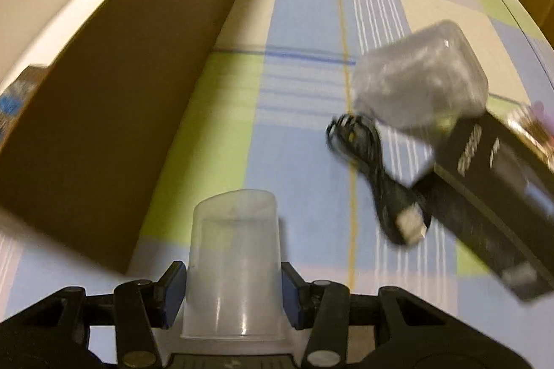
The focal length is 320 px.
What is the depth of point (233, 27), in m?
0.265
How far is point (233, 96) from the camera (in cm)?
22.9
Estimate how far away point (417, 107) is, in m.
0.172
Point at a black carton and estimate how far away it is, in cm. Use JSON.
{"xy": [502, 195], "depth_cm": 13.3}
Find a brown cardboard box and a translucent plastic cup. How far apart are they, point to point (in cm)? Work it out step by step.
Brown cardboard box: at (105, 127), depth ≈ 12.6 cm
Translucent plastic cup: at (234, 258), depth ≈ 13.3 cm
Gap across the image ≈ 7.9 cm
Depth gap = 13.3 - 12.6 = 0.7 cm
Distance = √(gap across the image² + depth gap²) = √(7.9² + 0.7²) = 7.9 cm
